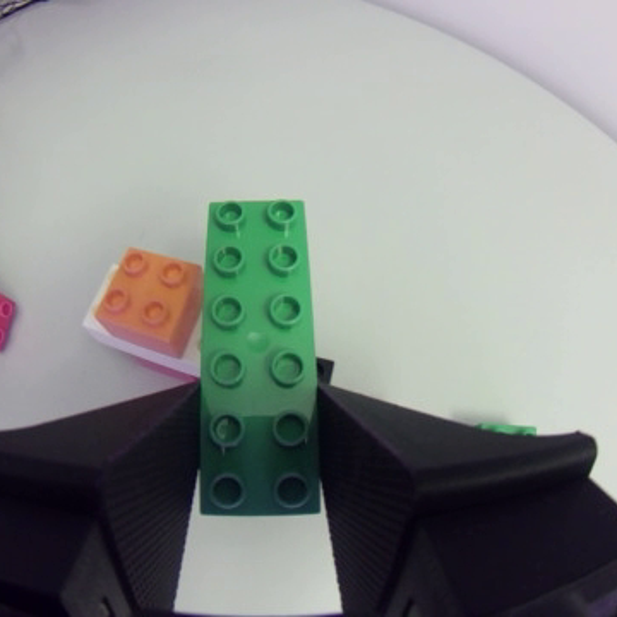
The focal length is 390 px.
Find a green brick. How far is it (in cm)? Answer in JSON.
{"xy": [257, 365], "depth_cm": 10.5}
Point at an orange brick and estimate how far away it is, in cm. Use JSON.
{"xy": [148, 309], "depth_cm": 13.0}
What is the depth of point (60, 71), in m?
0.349
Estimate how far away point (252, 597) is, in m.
0.128
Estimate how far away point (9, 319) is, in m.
0.192
